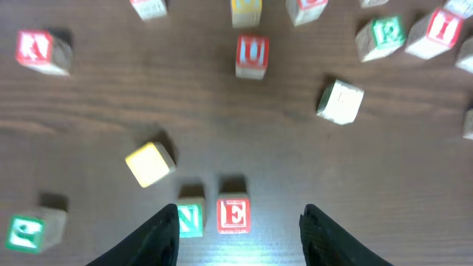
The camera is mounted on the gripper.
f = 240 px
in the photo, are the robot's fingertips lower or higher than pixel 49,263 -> higher
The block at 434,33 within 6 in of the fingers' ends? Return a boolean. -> false
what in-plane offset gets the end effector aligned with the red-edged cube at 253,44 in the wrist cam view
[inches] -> right: 0.6 and up: 1.9
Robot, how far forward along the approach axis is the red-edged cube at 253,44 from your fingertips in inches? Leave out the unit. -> 6.8
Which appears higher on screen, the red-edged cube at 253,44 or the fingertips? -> the red-edged cube at 253,44
